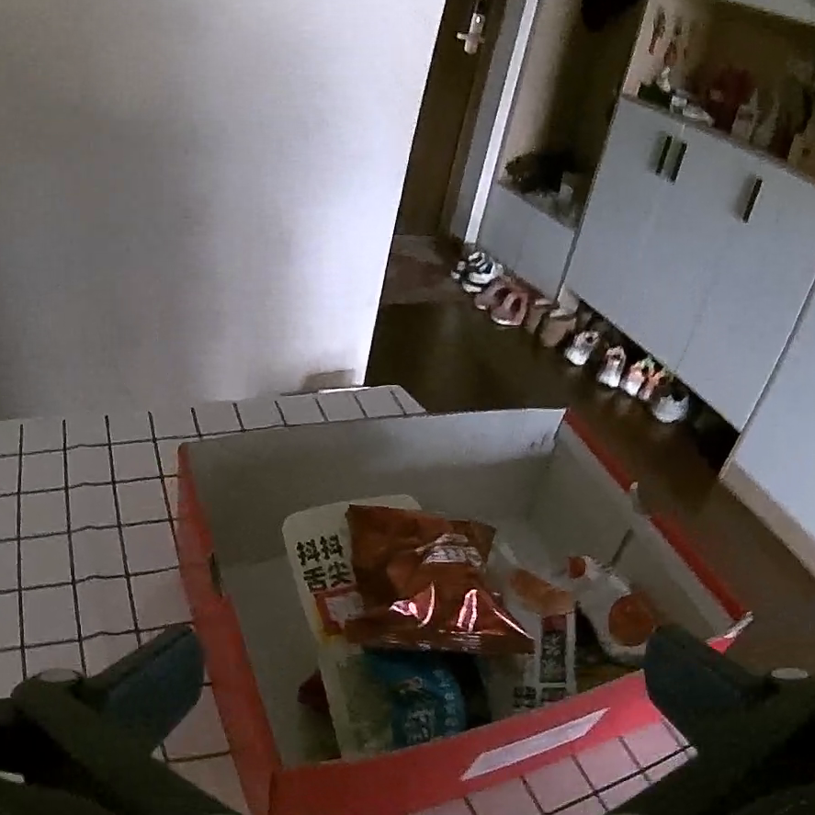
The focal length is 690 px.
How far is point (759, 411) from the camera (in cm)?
188.7
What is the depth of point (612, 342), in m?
2.44
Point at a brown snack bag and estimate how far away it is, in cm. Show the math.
Position in the image: (414, 561)
Endpoints: (436, 650), (444, 518)
Apparent size = sqrt((444 - 436)^2 + (650 - 518)^2) = 132 px
Real size ≈ 6.3 cm
Depth = focal length * real size / apparent size = 690 * 6.3 / 132 = 32.9 cm
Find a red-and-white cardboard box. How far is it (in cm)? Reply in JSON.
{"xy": [532, 474], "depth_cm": 52.3}
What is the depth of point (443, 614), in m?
0.31
